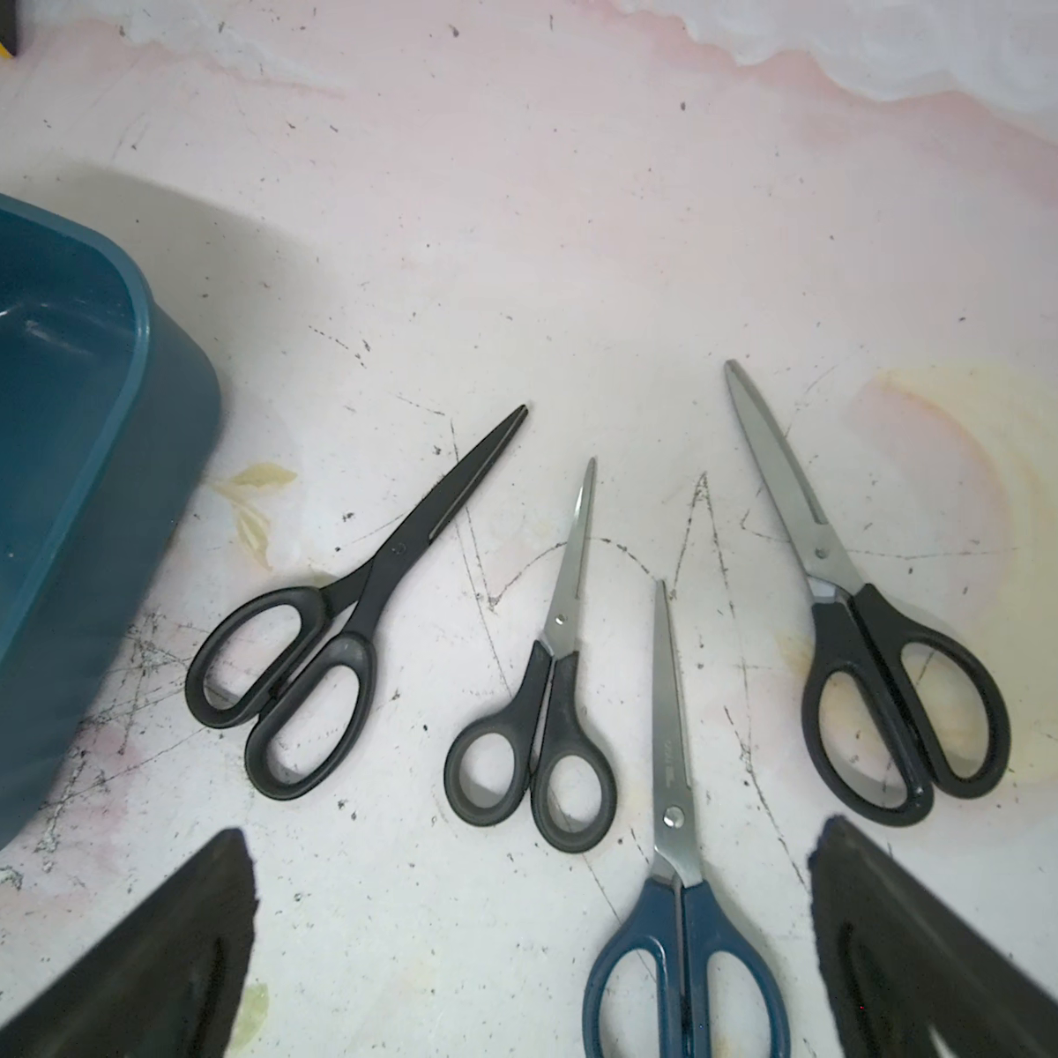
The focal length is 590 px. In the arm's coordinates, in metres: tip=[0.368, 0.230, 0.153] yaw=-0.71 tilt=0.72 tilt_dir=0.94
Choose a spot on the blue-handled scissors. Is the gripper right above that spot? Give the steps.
Blue-handled scissors: pixel (678, 927)
Going straight down, the gripper lands at: (554, 759)
Offset right in the image ≈ 0.044 m
Offset up in the image ≈ -0.051 m
Image right, in the arm's axes = (cos(yaw), sin(yaw)) = (cos(-0.71), sin(-0.71)) = (0.758, -0.652)
Image up, in the arm's axes = (-sin(yaw), cos(yaw)) = (0.652, 0.758)
Move = offset right * image right + offset up * image up = 0.044 * (0.758, -0.652) + (-0.051) * (0.652, 0.758) = (0.000, -0.067) m
Target = tip + move = (0.368, 0.230) + (0.000, -0.067) = (0.368, 0.163) m
Distance to move = sqrt(0.000^2 + (-0.067)^2) = 0.067 m
Lined up (within 0.02 m)? 0.067 >= 0.02, so no
